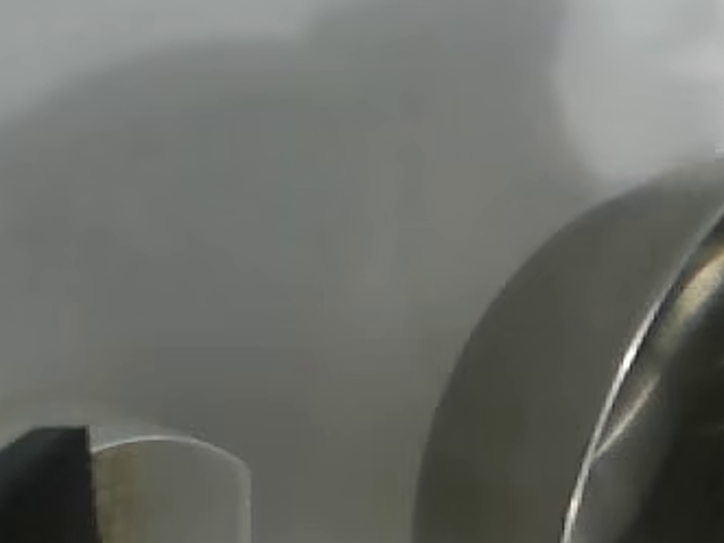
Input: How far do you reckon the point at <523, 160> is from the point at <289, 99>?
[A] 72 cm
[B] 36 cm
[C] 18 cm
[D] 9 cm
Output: D
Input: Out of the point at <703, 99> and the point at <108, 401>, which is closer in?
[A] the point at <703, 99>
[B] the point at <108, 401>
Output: B
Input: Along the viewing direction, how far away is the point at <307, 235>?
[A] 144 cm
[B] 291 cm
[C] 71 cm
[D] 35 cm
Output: D
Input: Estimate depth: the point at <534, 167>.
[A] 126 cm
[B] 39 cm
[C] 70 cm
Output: B
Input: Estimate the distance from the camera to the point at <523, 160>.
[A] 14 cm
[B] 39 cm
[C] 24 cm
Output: B
